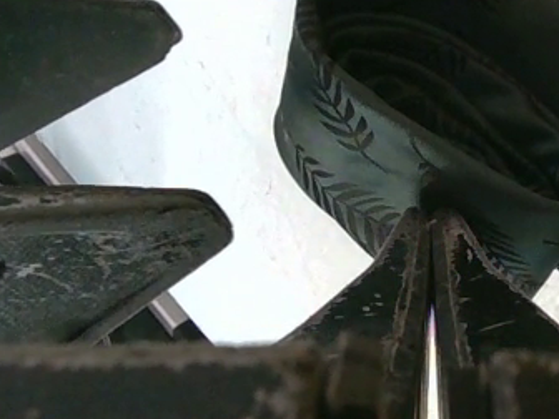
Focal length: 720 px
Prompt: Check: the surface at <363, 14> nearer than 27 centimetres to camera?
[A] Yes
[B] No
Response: [A] Yes

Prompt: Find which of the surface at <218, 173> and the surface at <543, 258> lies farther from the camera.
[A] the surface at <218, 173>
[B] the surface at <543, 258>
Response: [A] the surface at <218, 173>

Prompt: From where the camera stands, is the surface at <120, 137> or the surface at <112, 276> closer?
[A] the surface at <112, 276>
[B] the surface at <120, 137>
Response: [A] the surface at <112, 276>

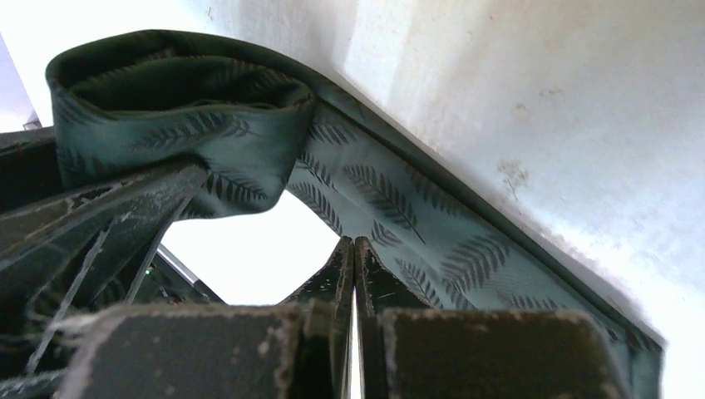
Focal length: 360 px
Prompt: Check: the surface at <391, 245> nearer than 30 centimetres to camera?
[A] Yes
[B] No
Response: [A] Yes

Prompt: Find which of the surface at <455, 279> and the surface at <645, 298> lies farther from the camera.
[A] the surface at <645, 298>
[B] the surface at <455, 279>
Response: [B] the surface at <455, 279>

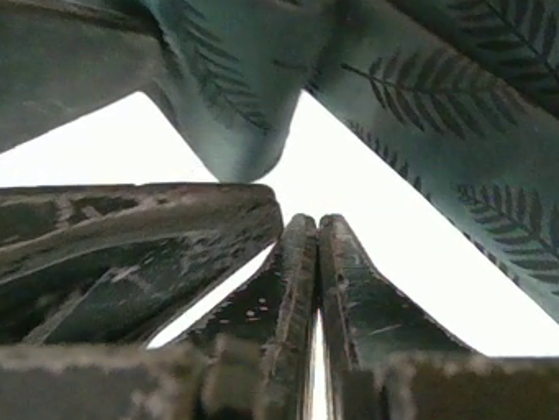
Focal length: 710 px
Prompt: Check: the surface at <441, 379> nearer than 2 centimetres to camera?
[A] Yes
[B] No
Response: [B] No

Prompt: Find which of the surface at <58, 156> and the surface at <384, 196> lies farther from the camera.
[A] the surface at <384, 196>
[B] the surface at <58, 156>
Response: [B] the surface at <58, 156>

